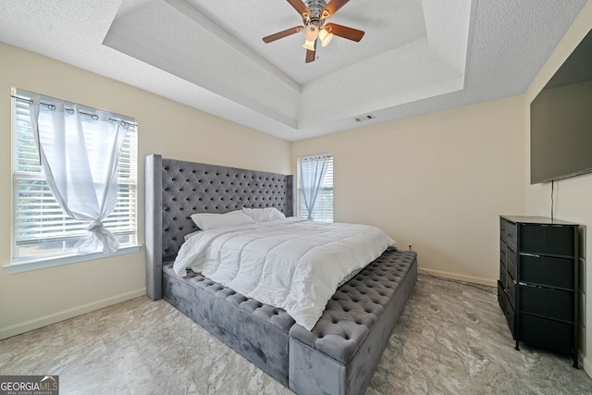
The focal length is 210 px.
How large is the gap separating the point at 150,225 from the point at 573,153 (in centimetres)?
397

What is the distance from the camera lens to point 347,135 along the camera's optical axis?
4.17 metres

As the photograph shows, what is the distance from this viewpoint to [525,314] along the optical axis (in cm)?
169

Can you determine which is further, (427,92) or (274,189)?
(274,189)

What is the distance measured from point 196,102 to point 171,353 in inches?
117

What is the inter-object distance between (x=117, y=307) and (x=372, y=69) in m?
4.40

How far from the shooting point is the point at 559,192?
191 cm

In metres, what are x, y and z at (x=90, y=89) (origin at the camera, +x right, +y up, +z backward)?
(-2.26, 1.19, -2.35)

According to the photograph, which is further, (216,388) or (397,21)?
(397,21)

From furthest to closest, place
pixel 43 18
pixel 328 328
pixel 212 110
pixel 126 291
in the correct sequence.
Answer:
pixel 212 110, pixel 126 291, pixel 43 18, pixel 328 328

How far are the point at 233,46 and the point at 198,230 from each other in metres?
2.44

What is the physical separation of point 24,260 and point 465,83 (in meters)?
4.94

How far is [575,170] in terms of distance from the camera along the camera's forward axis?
1.52 metres

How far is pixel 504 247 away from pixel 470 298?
0.81 meters

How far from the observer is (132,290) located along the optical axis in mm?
2621

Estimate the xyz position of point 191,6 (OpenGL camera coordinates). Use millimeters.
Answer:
(-1062, 1937, -2164)

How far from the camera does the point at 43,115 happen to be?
207 centimetres

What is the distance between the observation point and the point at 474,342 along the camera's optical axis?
1.81m

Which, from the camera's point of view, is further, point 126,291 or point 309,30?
point 126,291

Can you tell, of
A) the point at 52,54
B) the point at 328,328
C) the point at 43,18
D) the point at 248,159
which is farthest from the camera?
the point at 248,159

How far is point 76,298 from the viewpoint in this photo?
2236mm

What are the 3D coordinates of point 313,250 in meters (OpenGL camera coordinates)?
(0.14, -0.43, -1.75)

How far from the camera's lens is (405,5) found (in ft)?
7.13
